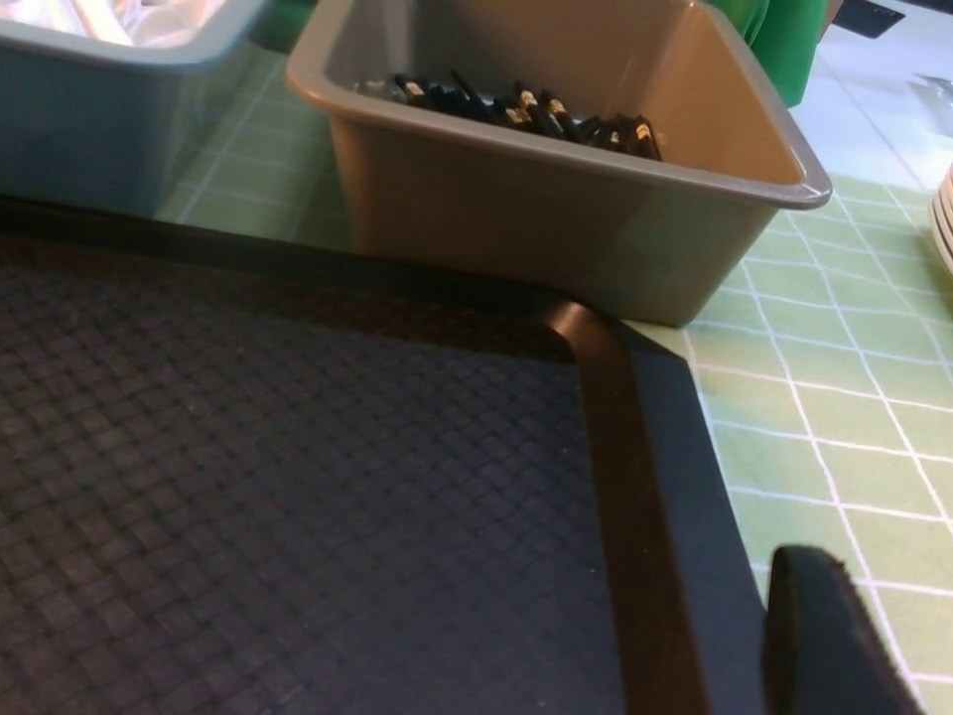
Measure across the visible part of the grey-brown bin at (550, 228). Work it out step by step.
Actual size ~ 20.6 cm
Edge pixels: (338, 163), (819, 163)
Size in pixels = 819 - 338 = 481 px
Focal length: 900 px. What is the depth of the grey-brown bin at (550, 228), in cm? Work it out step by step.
Depth = focal length * actual size / size in pixels = 900 * 20.6 / 481 = 38.5 cm
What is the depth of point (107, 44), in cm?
32.1
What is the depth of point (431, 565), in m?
0.273
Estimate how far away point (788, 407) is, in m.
0.408
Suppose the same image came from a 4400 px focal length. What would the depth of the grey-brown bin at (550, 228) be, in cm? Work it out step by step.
Depth = focal length * actual size / size in pixels = 4400 * 20.6 / 481 = 188.4 cm
